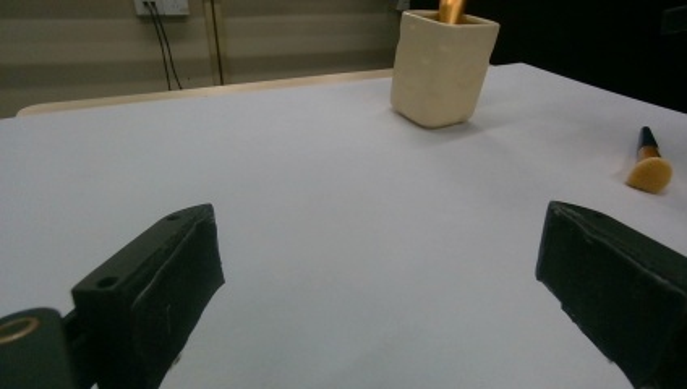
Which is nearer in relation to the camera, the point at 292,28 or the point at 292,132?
the point at 292,132

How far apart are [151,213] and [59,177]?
0.094 meters

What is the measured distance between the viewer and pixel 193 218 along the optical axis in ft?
0.267

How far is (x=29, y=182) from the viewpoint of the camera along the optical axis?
0.263 m

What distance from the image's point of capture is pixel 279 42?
152.4 centimetres

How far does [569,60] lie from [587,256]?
1076 mm

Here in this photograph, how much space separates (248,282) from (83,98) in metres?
1.399

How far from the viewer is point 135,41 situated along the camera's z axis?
1228 mm

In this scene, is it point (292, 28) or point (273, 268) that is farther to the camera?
point (292, 28)

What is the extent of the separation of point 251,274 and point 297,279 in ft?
0.089

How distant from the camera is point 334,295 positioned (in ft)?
0.656

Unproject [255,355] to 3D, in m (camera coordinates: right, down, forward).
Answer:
(-0.043, 0.077, 0.168)

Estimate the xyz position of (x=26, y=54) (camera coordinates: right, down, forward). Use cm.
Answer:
(-99.5, -44.1, 109.7)

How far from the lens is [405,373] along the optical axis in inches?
6.53

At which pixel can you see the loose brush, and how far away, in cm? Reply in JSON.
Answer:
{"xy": [648, 167], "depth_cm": 31.4}

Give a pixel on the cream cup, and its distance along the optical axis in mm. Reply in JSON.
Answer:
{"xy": [443, 68], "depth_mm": 348}

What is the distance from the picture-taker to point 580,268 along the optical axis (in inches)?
3.11

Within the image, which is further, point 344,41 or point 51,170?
point 344,41

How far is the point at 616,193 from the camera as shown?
1.029ft
